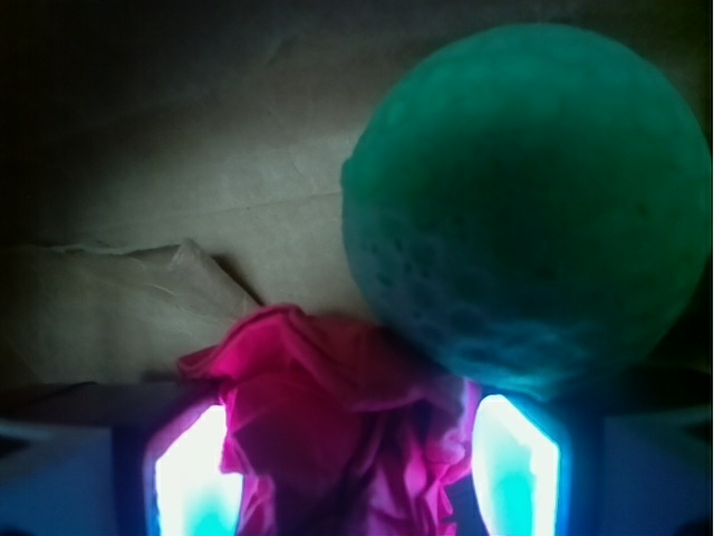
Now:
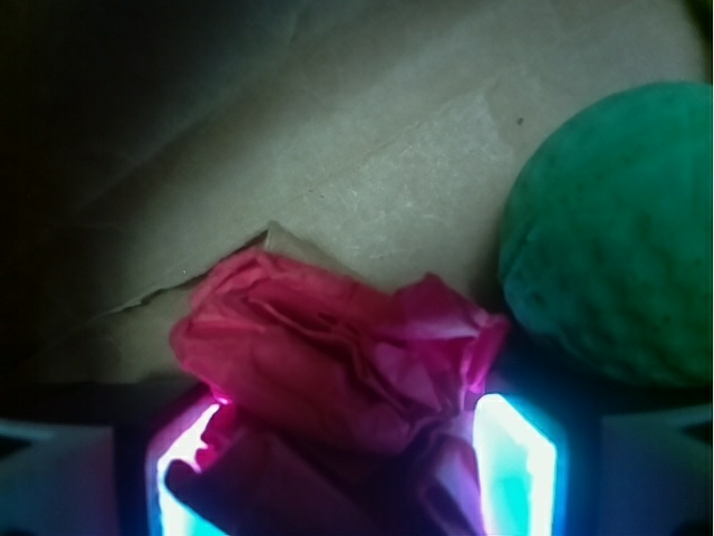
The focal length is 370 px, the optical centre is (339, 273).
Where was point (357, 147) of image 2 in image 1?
[304, 186]
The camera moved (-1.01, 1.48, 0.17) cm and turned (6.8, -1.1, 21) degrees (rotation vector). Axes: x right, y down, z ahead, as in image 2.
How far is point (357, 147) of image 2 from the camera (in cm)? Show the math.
Match in image 1: (304, 186)
Lens distortion: small
Without the rotation = (304, 186) rotated by (-6.8, 1.1, -21) degrees = (291, 247)
Parallax in y = 247 − 147 = 100 px
Pixels from centre = 247 − 273 = -26 px
Depth = (focal length × move down − pixels from centre × move ahead) / parallax = (370 × 1.48 − (-26) × 0.17) / 100 = (547.6 − (-4.42)) / 100 = 552.02 / 100 = 5.5 cm
